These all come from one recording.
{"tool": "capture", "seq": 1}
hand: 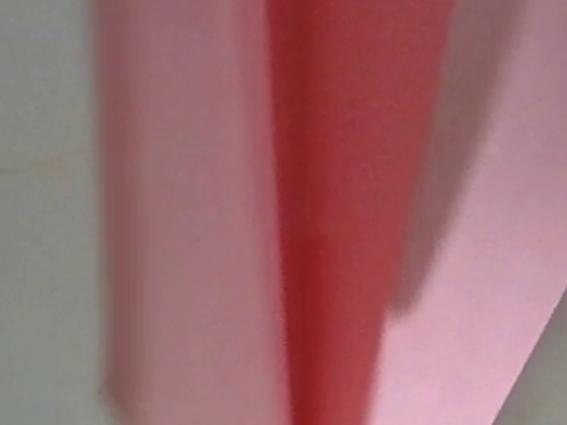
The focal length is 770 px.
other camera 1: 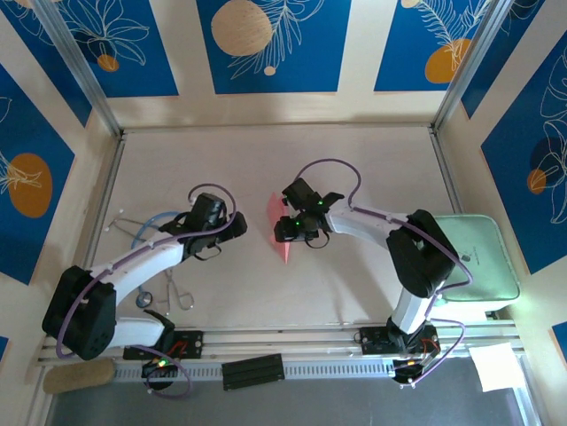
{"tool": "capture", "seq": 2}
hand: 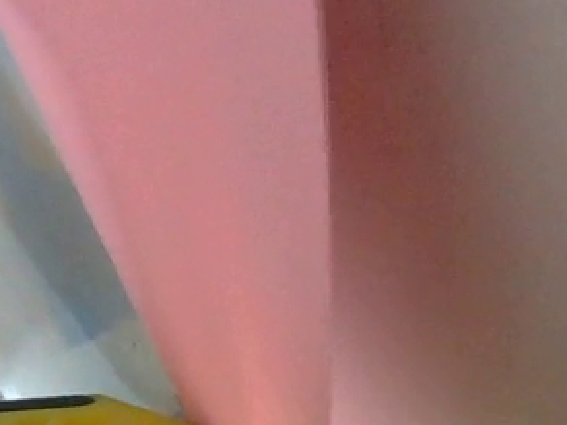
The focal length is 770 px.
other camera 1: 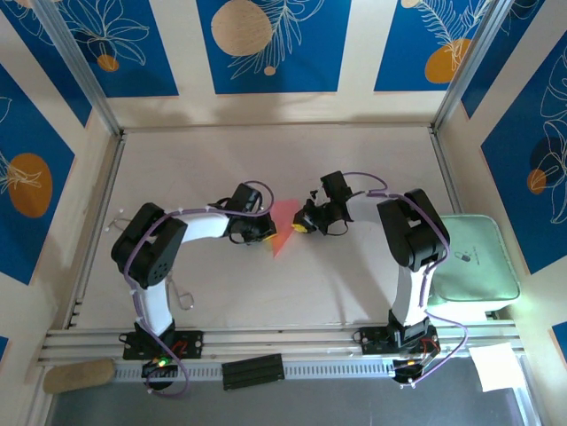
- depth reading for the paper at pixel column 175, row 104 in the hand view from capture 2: 10 centimetres
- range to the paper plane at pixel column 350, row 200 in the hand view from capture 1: 13 centimetres
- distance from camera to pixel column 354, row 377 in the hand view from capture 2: 10 centimetres
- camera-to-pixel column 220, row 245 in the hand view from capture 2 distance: 11 centimetres
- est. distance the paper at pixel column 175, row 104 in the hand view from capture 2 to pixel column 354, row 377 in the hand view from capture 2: 4 centimetres
